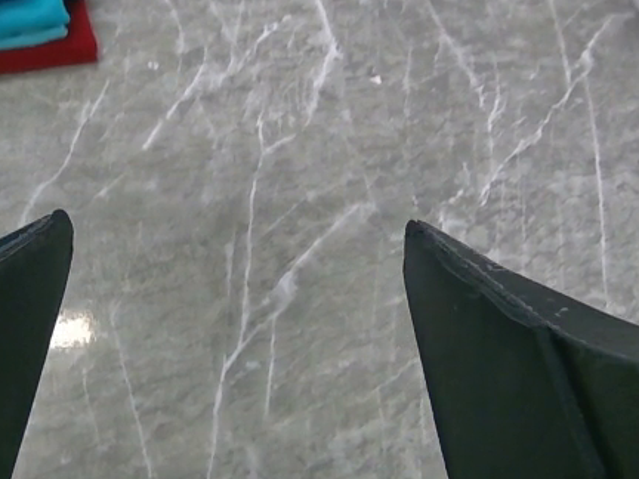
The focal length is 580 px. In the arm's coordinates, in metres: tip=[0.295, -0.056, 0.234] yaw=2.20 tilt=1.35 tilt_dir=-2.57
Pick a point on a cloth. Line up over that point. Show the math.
Cloth: at (74, 49)
Going straight down, the gripper lands at: (149, 354)
Gap right in the image ~ -0.071 m
Gap up in the image ~ 0.185 m
Image right, in the arm's axes = (cos(yaw), sin(yaw)) = (cos(2.20), sin(2.20)) = (-0.589, 0.808)
Image up, in the arm's axes = (-sin(yaw), cos(yaw)) = (-0.808, -0.589)
Move = gap right * image right + gap up * image up = -0.071 * (-0.589, 0.808) + 0.185 * (-0.808, -0.589) = (-0.108, -0.166) m
Goal = tip + move = (0.295, -0.056) + (-0.108, -0.166) = (0.187, -0.222) m
Distance to move = sqrt((-0.108)**2 + (-0.166)**2) = 0.198 m
Already lined up (within 0.02 m)? 0.198 >= 0.02, so no
